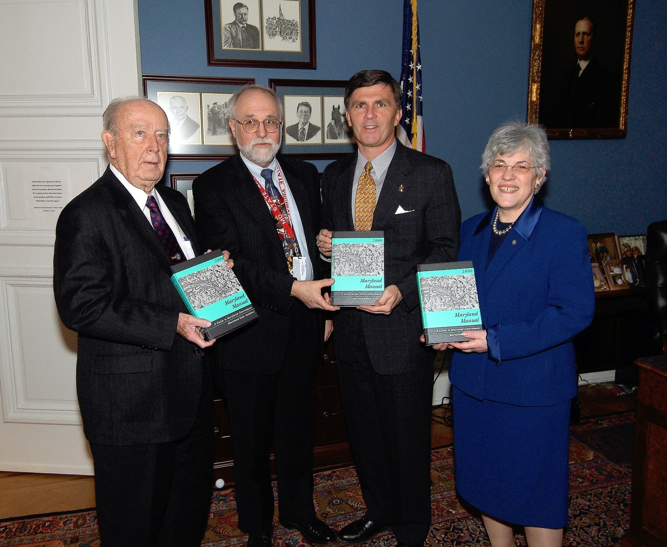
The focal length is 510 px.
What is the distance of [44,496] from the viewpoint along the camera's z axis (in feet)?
9.47

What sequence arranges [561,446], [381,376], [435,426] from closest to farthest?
[561,446] < [381,376] < [435,426]

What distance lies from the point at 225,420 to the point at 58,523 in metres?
0.95

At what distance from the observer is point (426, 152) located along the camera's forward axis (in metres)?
3.56

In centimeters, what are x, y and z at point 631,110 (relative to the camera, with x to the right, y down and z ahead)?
(234, -128, 401)

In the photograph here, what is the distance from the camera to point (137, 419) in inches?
65.1

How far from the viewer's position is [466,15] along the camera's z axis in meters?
3.50

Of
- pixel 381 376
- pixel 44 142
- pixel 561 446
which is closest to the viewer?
pixel 561 446

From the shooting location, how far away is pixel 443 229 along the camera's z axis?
205cm

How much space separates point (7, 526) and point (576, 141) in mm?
4408

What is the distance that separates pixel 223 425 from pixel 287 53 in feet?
7.49

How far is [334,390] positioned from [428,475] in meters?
0.93

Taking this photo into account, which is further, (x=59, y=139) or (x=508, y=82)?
(x=508, y=82)

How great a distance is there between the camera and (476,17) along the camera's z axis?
352cm

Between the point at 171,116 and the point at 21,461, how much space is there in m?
2.31

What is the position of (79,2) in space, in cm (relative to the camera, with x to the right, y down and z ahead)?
(-138, -148, 278)

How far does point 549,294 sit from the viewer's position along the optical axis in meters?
1.75

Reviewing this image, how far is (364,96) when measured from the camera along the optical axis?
2100 mm

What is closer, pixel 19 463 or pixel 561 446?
pixel 561 446

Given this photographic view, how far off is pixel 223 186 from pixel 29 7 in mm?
1752

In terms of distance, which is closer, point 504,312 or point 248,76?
point 504,312

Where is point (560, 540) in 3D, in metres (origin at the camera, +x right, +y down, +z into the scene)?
(0.82, 0.96, 1.83)

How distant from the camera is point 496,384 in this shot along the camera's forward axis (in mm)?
1819
